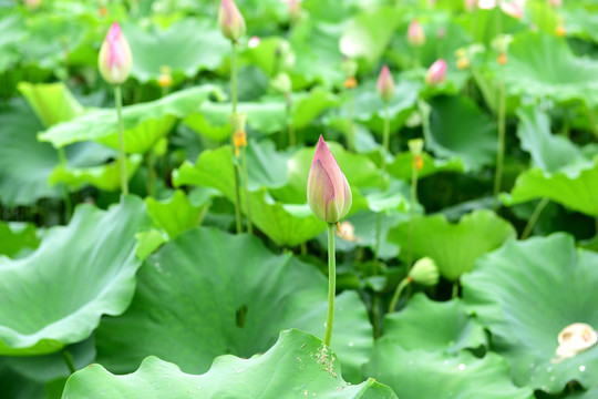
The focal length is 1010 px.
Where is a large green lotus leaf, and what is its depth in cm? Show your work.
Location: (227, 306)
Edges: (103, 321), (362, 304)
Size in pixels = √((362 - 103)² + (321 - 304)²) = 260 px
Physical size ≈ 39.3 cm
Distance from the camera = focal length × physical size / size in pixels = 1010 × 39.3 / 260 = 152.7 cm
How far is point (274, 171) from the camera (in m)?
1.900
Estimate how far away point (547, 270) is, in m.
1.668
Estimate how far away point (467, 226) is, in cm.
186.0
